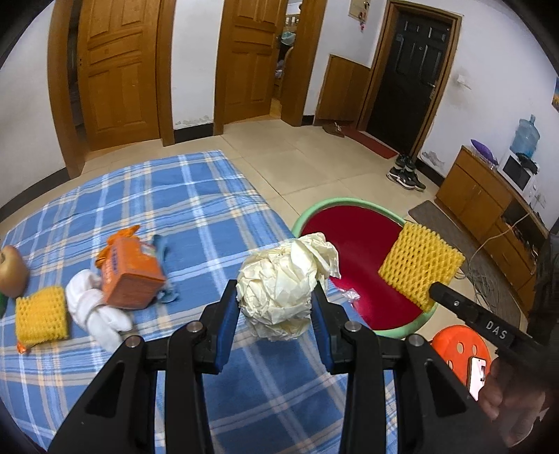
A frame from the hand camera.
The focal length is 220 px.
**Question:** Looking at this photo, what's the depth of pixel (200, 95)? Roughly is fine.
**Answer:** Roughly 137 cm.

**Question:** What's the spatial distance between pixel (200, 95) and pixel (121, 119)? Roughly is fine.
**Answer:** Roughly 76 cm.

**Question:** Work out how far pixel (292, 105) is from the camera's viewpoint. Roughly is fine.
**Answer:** Roughly 203 cm.

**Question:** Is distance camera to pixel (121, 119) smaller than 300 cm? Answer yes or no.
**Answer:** Yes.

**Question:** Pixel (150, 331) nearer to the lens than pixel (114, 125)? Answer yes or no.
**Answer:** Yes.

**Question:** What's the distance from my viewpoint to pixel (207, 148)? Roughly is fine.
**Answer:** Roughly 153 cm.

